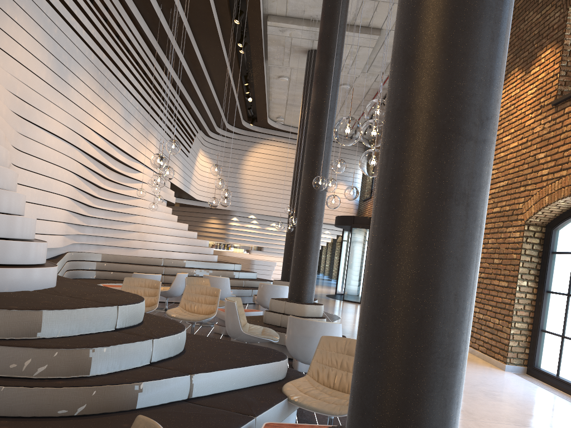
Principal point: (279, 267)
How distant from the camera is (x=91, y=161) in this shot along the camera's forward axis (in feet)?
25.5

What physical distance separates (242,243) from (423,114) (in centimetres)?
1850

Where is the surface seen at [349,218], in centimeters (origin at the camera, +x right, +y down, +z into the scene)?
(228, -157, 1596)

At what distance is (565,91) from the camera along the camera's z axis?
6798mm

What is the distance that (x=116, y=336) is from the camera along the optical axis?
3.17 m

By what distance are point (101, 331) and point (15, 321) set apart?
574mm

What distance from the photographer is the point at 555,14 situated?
712cm

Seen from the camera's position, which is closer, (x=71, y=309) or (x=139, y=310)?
(x=71, y=309)

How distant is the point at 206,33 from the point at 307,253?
6.21m

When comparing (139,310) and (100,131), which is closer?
(139,310)

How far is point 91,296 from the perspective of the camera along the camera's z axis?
11.8ft

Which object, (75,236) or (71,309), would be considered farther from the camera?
(75,236)

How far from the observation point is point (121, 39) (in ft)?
27.8

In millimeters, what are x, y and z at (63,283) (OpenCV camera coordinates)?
(-1826, 142, 4157)

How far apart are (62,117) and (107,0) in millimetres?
2567

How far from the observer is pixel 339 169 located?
17.9 ft

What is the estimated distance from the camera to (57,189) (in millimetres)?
6454

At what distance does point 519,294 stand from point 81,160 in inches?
267

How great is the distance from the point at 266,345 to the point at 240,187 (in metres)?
13.0

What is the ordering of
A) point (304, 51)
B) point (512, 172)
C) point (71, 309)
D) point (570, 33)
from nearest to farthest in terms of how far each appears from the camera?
point (71, 309) → point (570, 33) → point (512, 172) → point (304, 51)

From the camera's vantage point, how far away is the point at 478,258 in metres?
1.60

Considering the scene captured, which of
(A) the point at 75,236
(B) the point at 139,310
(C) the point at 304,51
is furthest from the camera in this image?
(C) the point at 304,51

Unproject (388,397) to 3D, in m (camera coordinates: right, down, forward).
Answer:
(0.35, 0.41, 1.57)
